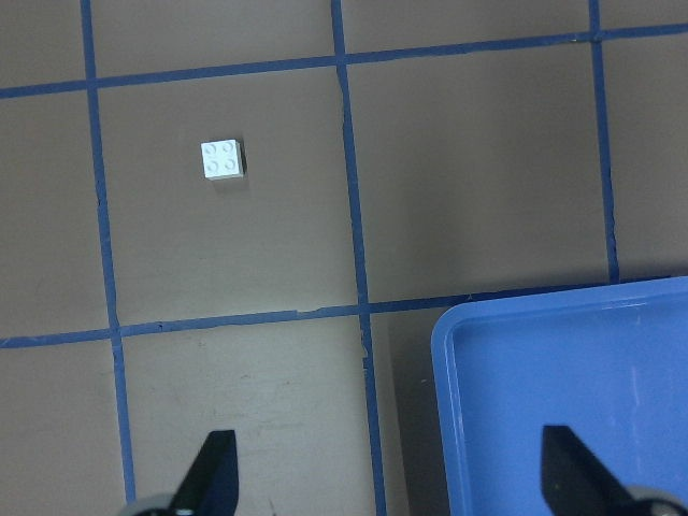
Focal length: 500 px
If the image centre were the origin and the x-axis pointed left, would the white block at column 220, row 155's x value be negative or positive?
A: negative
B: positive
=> B
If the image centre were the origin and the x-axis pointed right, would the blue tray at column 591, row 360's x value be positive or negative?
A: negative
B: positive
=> B
